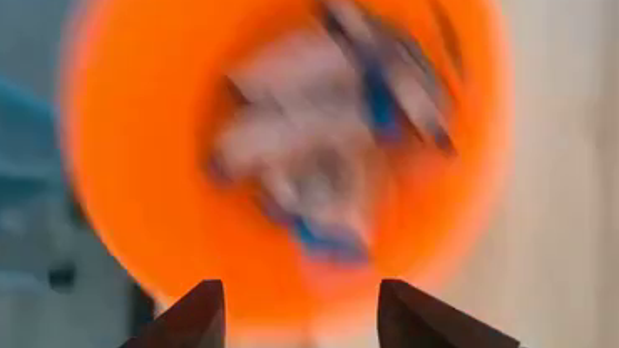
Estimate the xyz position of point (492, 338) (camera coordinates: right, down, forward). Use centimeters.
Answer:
(2.6, 2.4, 7.9)

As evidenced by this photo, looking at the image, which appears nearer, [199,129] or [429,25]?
[429,25]

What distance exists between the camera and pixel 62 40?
50.26 inches

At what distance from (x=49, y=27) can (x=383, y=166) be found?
1.304 metres

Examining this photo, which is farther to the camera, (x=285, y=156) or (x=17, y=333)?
(x=17, y=333)

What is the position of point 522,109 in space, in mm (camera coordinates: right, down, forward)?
(96, -29, 259)

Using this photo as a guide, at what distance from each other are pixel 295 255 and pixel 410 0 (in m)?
0.103

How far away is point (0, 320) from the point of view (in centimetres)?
133.1

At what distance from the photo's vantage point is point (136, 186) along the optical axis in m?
0.210

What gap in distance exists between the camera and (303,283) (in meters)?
0.191

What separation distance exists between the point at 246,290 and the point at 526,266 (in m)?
0.136

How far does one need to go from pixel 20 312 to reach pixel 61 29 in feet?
2.361

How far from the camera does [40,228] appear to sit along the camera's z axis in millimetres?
1312

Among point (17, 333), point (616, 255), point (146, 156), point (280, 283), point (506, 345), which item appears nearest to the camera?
point (506, 345)

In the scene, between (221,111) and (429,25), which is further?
(221,111)

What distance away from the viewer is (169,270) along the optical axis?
188mm

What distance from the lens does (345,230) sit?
9.00 inches

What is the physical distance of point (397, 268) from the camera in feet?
0.579

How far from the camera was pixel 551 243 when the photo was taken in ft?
0.824

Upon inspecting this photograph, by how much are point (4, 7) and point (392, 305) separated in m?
1.546

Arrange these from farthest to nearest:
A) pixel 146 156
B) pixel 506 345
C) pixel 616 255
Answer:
pixel 616 255 → pixel 146 156 → pixel 506 345

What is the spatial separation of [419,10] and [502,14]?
3.19 inches

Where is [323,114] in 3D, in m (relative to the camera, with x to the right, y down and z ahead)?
(0.005, -0.024, 0.229)
